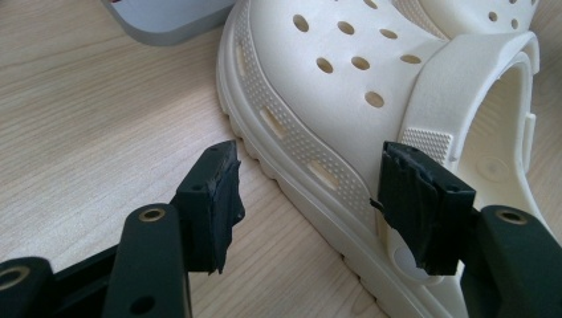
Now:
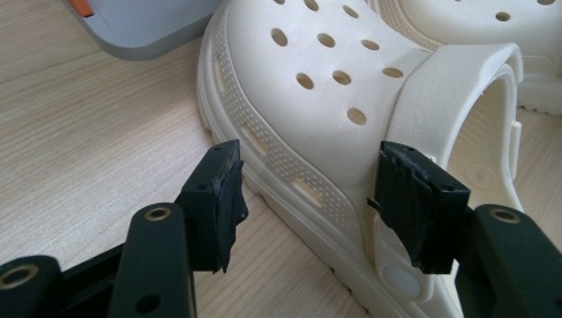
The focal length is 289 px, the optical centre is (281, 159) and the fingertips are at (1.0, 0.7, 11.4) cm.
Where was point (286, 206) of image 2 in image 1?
[300, 189]
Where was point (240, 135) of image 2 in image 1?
[258, 118]
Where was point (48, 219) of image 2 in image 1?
[69, 192]
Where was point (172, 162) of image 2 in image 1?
[190, 144]
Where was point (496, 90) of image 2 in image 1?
[511, 80]
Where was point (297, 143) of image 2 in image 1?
[315, 125]
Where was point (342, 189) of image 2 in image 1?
[357, 170]
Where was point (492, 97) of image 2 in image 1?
[507, 86]
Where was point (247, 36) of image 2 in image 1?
[269, 21]
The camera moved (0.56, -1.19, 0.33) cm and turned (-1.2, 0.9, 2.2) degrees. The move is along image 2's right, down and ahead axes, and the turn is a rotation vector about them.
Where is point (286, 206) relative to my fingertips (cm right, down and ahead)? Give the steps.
In image 1: (300, 189)
Lens distortion: small
Without the rotation = (300, 189) rotated by (1.2, -0.9, -2.2) degrees = (296, 182)
Disparity in y = 182 − 206 = -24 px
Pixels from centre = 182 − 159 = 23 px
Depth = (focal length × move down − pixels from centre × move ahead) / disparity = (289 × (-1.19) − 23 × 0.33) / (-24) = (-343.91 − 7.59) / (-24) = -351.5 / (-24) = 14.6 cm
Right of the camera = (x − centre x) × depth / focal length = (286 − 281) × 14.6 / 289 = 0.3 cm
Down from the camera = (y − centre y) × depth / focal length = (206 − 159) × 14.6 / 289 = 2.4 cm
From the fingertips = (right, down, depth) − fingertips = (0.3, 2.4, 14.6) − (1.0, 0.7, 11.4) = (-0.7, 1.7, 3.2) cm
Between the fingers? no
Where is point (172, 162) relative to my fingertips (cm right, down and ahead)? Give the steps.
In image 1: (190, 144)
Lens distortion: small
Without the rotation = (190, 144) rotated by (1.2, -0.9, -2.2) degrees = (184, 141)
Disparity in y = 141 − 162 = -21 px
Pixels from centre = 141 − 159 = -18 px
Depth = (focal length × move down − pixels from centre × move ahead) / disparity = (289 × (-1.19) − (-18) × 0.33) / (-21) = (-343.91 − (-5.94)) / (-21) = -337.97 / (-21) = 16.1 cm
Right of the camera = (x − centre x) × depth / focal length = (172 − 281) × 16.1 / 289 = -6.1 cm
Down from the camera = (y − centre y) × depth / focal length = (162 − 159) × 16.1 / 289 = 0.2 cm
From the fingertips = (right, down, depth) − fingertips = (-6.1, 0.2, 16.1) − (1.0, 0.7, 11.4) = (-7.1, -0.5, 4.7) cm
Between the fingers? no
